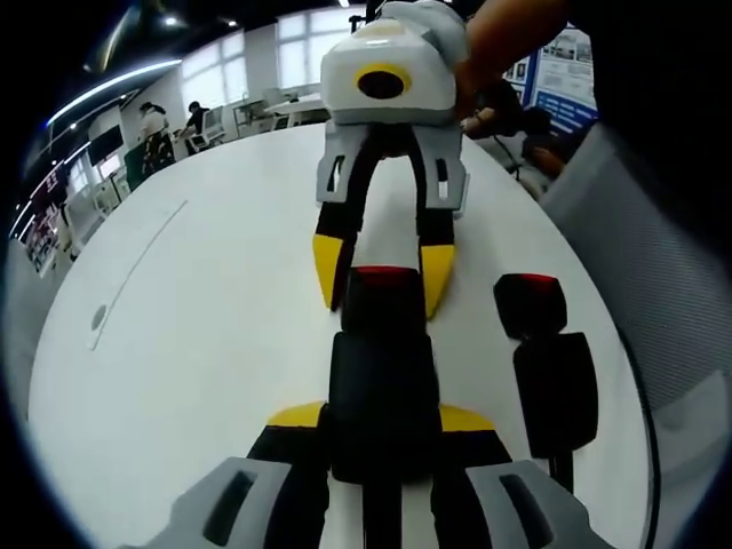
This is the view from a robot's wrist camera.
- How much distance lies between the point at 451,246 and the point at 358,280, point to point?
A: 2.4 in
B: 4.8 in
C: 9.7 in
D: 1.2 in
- A
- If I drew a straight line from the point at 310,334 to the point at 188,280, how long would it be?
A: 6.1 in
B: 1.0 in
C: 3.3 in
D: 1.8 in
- A
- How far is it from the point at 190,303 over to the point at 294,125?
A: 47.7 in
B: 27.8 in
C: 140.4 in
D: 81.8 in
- D
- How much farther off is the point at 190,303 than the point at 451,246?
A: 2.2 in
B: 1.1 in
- B
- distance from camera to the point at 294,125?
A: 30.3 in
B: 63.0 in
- B
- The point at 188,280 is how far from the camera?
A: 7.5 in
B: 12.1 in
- A
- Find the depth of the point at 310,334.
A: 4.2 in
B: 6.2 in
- B
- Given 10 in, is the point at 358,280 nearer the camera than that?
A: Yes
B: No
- A
